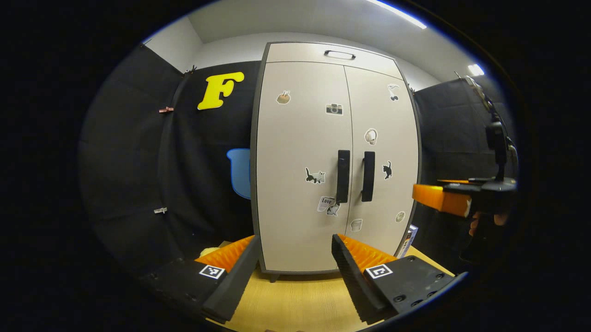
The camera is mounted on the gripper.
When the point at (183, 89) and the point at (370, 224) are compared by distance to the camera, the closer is the point at (370, 224).
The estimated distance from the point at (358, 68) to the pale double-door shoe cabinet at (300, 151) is 0.406 meters.
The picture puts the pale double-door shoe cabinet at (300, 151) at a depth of 0.378 meters.
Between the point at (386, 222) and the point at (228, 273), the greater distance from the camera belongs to the point at (386, 222).
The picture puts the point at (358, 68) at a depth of 0.363 meters.
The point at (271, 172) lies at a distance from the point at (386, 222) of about 0.415 meters.
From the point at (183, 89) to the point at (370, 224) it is 1.349 meters.
